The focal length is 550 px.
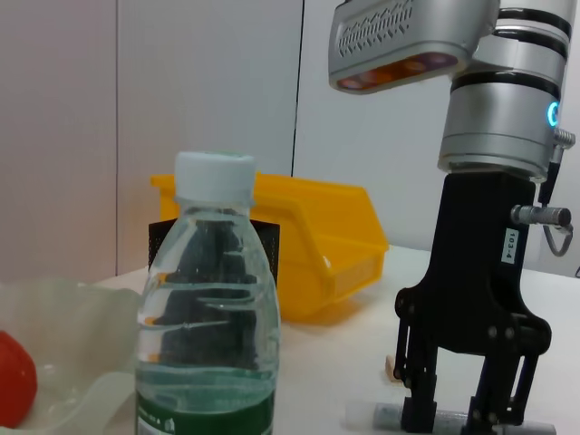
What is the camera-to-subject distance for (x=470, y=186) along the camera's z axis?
306 millimetres

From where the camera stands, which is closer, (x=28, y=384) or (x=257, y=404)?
(x=257, y=404)

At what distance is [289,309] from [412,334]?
0.201 metres

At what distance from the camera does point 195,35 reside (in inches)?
26.86

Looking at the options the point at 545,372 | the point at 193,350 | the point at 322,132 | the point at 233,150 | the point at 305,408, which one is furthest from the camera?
the point at 322,132

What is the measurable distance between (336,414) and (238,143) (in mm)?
496

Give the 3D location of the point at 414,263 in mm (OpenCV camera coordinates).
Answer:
(182, 60, 770)

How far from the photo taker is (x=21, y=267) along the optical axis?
0.526 meters

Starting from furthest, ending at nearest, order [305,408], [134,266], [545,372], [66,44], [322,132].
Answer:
[322,132]
[134,266]
[66,44]
[545,372]
[305,408]

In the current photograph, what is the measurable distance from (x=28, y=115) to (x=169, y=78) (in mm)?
190

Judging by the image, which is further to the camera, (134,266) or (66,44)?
(134,266)

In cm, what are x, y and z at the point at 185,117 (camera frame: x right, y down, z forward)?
(-12.3, -12.8, 68.9)

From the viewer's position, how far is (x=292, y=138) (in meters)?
0.937

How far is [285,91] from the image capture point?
2.926 ft

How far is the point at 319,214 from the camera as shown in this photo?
622 millimetres

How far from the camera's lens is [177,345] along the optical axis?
207 millimetres

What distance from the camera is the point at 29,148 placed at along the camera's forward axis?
51.3 cm

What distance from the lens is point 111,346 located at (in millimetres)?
394

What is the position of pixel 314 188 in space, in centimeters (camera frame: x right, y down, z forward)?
(3.4, -3.6, 62.2)

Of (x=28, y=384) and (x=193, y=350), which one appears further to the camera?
(x=28, y=384)

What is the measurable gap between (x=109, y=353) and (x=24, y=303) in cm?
8.4

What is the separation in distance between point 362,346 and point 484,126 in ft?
0.836

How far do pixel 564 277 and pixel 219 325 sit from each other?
672mm
